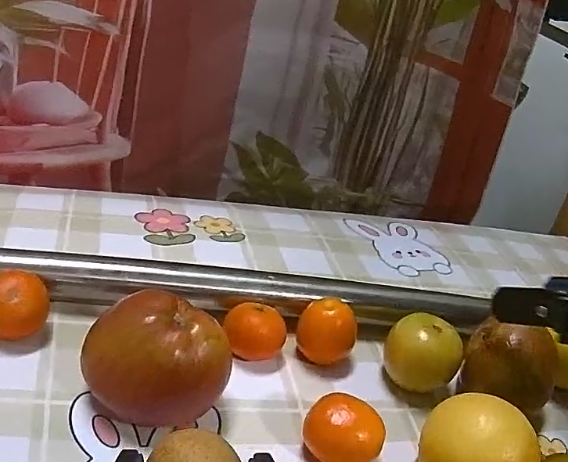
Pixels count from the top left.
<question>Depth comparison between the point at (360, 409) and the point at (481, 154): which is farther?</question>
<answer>The point at (481, 154)</answer>
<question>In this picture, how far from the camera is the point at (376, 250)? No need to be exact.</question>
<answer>45 centimeters</answer>
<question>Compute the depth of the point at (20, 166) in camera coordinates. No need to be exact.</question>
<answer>57 centimeters</answer>
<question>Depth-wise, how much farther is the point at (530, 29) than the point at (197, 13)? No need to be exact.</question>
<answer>12 centimeters</answer>
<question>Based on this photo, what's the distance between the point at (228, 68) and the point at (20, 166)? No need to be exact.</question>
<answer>24 centimeters</answer>
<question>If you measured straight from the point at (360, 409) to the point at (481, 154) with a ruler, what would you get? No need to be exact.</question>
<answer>58 centimeters</answer>
